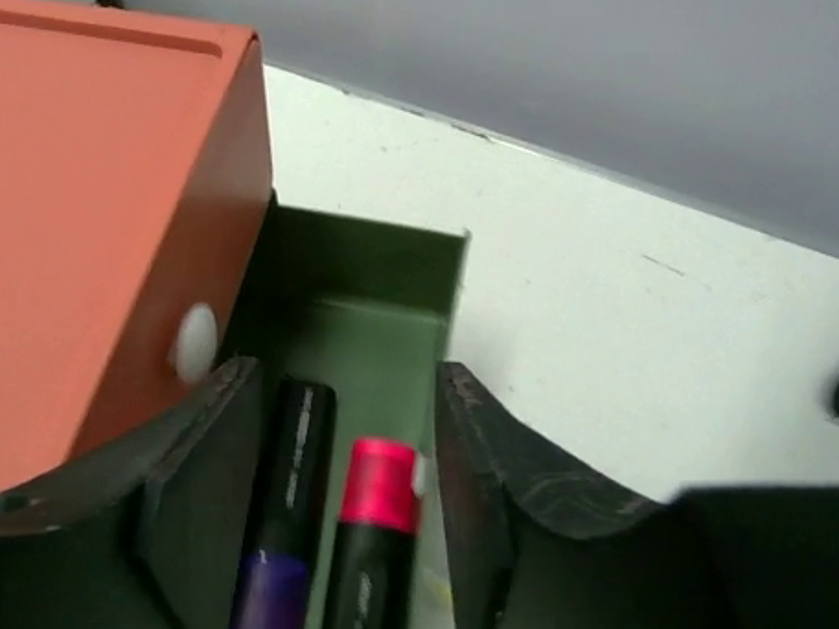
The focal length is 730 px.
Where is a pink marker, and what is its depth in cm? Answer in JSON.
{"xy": [376, 510], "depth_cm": 26.0}
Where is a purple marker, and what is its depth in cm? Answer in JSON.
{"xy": [278, 583], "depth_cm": 24.9}
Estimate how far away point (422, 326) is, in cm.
32.7
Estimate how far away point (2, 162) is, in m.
0.183
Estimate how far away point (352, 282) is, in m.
0.322
